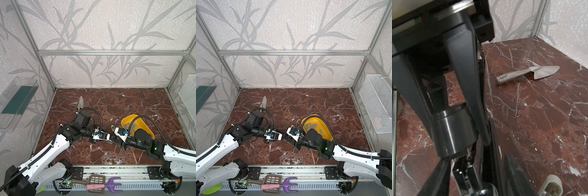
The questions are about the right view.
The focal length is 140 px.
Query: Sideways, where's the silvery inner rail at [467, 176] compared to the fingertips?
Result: It comes to 0.004 meters to the left.
